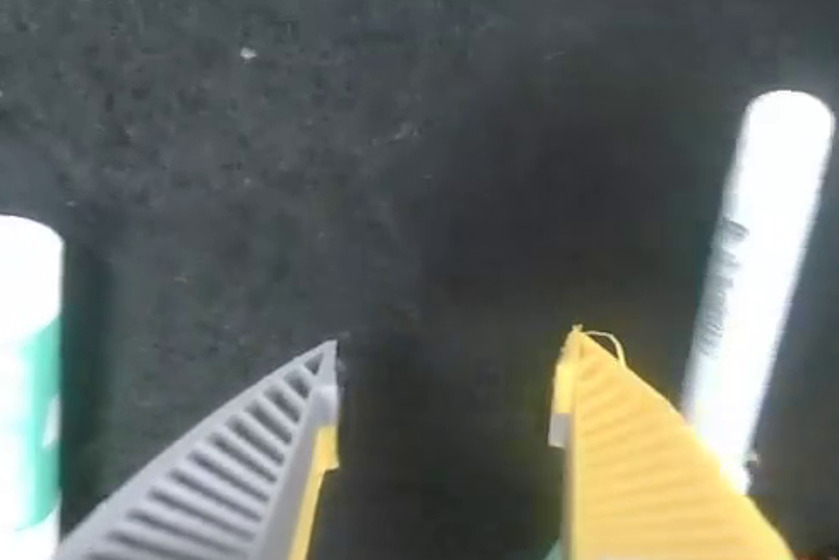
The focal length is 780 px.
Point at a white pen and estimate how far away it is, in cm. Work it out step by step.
Pixel: (766, 266)
Endpoints: (707, 276), (792, 297)
Size in pixels = sqrt((792 - 707)**2 + (297 - 276)**2) = 88 px
True size ~ 1.6 cm
Depth = focal length * true size / size in pixels = 780 * 1.6 / 88 = 14.2 cm
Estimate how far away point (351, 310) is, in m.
0.149
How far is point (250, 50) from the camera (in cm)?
12.6
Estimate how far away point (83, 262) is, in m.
0.145
